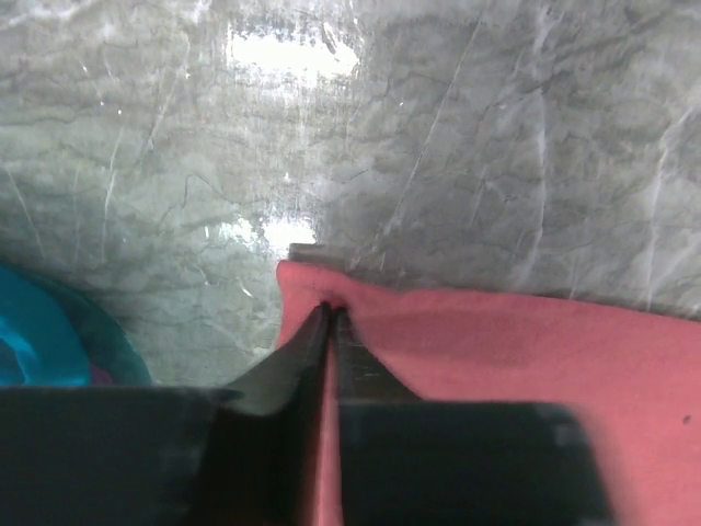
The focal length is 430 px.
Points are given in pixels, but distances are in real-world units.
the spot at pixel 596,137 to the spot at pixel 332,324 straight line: 93mm
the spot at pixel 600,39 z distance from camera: 111mm
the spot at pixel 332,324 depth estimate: 129mm
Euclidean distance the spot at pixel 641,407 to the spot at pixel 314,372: 132mm
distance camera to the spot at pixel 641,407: 153mm
